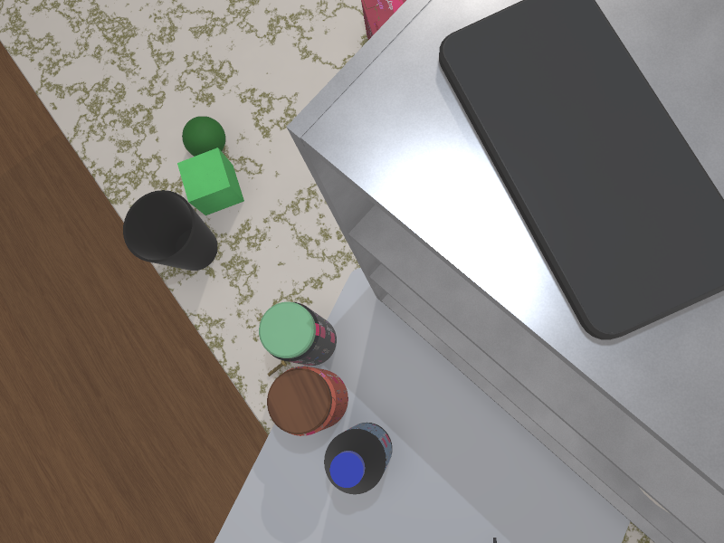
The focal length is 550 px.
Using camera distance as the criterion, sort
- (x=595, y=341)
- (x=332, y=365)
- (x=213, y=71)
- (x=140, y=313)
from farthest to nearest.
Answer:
(x=140, y=313), (x=213, y=71), (x=332, y=365), (x=595, y=341)

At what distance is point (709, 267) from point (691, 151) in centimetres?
4.6

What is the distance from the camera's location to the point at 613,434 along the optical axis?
0.35 m

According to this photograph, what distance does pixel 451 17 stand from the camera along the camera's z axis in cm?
24.6

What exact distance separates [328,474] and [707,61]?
453 mm

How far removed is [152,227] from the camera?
0.69 meters

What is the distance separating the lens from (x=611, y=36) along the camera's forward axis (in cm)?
22.7

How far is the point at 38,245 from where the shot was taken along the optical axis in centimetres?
150.9

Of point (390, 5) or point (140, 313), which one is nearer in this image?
point (390, 5)

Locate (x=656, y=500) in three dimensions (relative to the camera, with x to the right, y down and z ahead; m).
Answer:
(0.180, 0.139, 0.337)

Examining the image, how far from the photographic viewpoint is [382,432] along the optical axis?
2.078 ft

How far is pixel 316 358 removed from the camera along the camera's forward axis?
629 mm

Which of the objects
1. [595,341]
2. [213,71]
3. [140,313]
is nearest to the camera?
[595,341]

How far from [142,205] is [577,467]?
0.59m

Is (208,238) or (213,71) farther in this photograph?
(213,71)

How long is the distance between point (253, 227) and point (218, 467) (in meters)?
0.82

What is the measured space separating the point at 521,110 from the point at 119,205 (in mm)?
679

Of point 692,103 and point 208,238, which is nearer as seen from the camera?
point 692,103

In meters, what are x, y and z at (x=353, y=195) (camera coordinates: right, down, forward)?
(-0.005, -0.047, 0.347)

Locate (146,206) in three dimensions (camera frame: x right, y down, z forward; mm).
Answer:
(-259, -78, 664)

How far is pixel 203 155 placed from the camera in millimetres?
709

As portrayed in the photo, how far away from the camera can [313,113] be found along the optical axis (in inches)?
9.59

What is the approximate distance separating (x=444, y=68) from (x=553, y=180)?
2.64 inches
